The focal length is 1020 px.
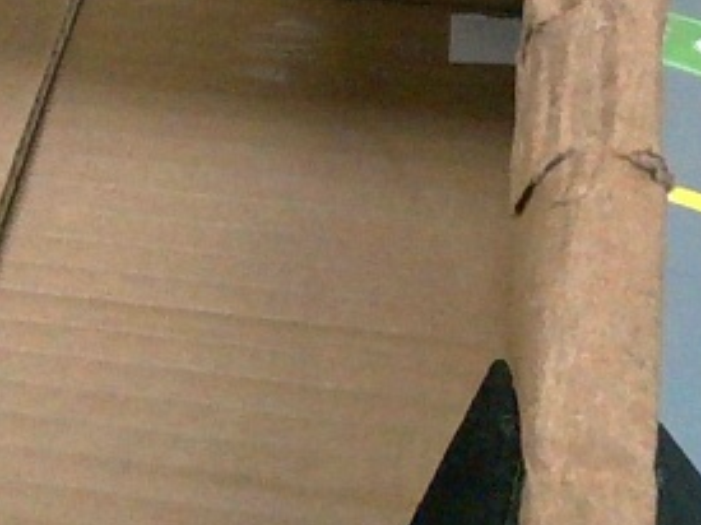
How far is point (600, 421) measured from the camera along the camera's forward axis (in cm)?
7.0

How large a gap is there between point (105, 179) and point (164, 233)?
0.086 ft

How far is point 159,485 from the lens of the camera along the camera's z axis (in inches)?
10.29

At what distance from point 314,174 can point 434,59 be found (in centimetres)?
5.0

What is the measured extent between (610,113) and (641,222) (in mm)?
11

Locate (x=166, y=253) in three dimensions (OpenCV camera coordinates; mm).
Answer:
(-49, -3, 286)

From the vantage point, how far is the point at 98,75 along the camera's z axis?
1.027 feet

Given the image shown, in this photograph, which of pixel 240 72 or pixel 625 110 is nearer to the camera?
pixel 625 110

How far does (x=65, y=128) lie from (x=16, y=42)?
36 mm

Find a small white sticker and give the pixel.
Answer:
(488, 39)

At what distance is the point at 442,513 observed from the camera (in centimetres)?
7.6

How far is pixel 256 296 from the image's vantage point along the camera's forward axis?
0.909 ft

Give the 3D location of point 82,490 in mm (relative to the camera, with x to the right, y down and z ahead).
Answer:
(-64, 55, 264)

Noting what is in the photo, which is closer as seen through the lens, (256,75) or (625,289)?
(625,289)

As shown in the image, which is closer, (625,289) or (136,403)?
(625,289)

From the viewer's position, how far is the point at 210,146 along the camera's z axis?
298 mm

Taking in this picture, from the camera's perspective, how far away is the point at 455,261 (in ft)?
0.891

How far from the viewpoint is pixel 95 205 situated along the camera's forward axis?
0.970ft
